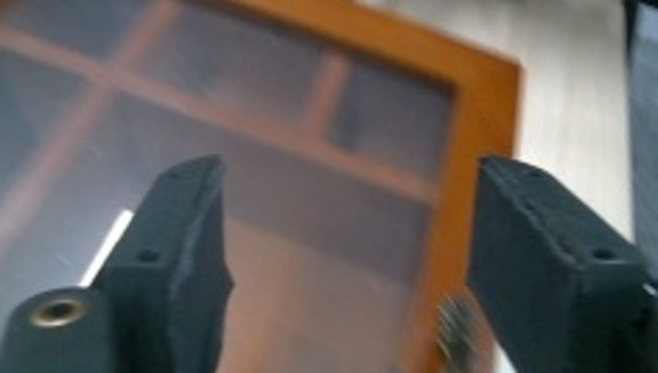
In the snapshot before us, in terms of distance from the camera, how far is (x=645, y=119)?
1526 mm

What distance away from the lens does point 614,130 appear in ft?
1.048

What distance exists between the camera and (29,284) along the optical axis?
0.205m

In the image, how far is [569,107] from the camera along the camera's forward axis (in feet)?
1.056

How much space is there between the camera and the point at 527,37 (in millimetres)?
349

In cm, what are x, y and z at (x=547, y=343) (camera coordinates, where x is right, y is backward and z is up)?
(2.8, -8.2, -2.0)

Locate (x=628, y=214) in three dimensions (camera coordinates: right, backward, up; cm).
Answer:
(13.4, -28.0, -1.2)

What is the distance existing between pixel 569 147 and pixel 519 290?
0.777ft

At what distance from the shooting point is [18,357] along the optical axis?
0.061m

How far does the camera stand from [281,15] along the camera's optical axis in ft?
0.955

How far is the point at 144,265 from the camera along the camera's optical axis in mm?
73
